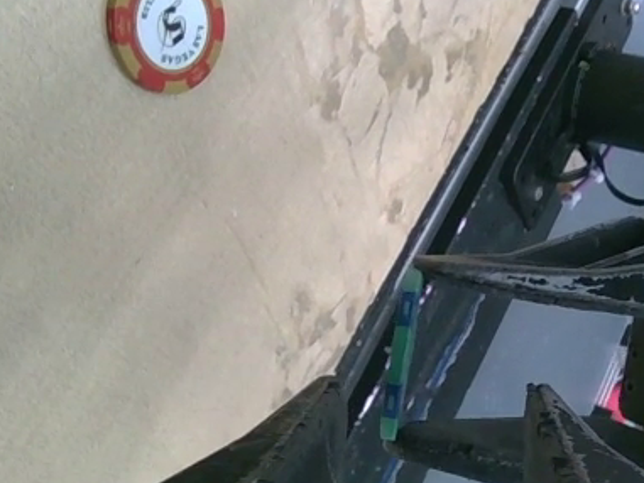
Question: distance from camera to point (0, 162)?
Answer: It's roughly 20.2 cm from the lens.

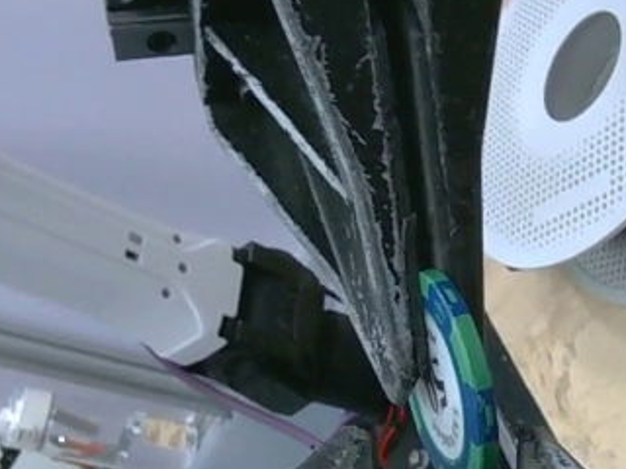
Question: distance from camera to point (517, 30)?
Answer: It's roughly 45.6 cm from the lens.

